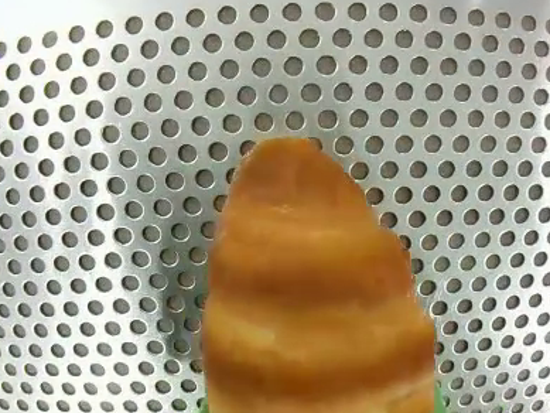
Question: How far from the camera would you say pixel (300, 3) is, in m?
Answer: Around 0.125 m.

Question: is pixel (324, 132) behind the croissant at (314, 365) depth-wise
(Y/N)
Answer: Y.

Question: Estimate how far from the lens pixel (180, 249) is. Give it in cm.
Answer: Its depth is about 13.9 cm.

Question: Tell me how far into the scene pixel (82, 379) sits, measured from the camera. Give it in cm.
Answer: Somewhere near 14.8 cm.

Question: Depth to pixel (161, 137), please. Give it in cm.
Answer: The camera is 13.2 cm from pixel (161, 137).

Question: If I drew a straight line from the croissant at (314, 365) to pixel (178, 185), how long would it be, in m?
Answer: That's roughly 0.064 m.

